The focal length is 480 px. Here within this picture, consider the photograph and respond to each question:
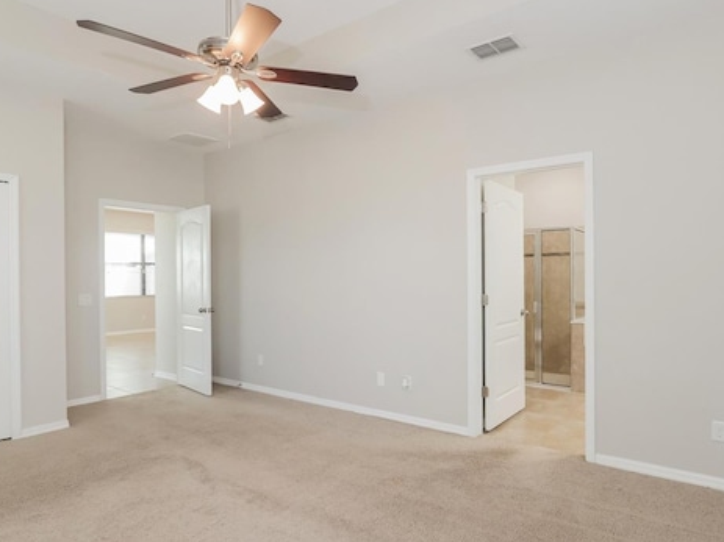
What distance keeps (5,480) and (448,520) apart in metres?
2.88

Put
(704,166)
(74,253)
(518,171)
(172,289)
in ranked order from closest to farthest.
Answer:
(704,166), (518,171), (74,253), (172,289)

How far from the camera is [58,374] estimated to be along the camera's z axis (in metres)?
4.44

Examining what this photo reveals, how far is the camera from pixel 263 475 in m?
3.20

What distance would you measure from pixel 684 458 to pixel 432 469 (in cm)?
161

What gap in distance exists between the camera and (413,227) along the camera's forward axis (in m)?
4.29

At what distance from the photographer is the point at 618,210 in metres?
3.16

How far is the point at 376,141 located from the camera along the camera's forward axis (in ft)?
15.0

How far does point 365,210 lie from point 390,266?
63 cm

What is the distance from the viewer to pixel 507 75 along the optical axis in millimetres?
3706

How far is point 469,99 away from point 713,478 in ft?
10.5

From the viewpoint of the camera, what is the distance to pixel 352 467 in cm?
329

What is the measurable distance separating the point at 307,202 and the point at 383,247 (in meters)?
1.17

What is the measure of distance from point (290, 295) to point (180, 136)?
2.14 m

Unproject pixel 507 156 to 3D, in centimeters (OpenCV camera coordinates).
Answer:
(114, -89, 371)

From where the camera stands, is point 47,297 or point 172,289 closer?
point 47,297

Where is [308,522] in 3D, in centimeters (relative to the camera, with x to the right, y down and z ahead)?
(-28, 135, 255)

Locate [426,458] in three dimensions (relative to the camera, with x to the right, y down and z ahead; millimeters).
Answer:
(473, 1368, 3412)

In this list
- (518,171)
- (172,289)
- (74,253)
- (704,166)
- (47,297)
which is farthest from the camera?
(172,289)

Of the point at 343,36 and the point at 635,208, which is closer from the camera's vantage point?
the point at 635,208

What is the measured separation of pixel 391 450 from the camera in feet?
11.8

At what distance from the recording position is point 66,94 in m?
4.38

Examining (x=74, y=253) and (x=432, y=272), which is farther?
(x=74, y=253)
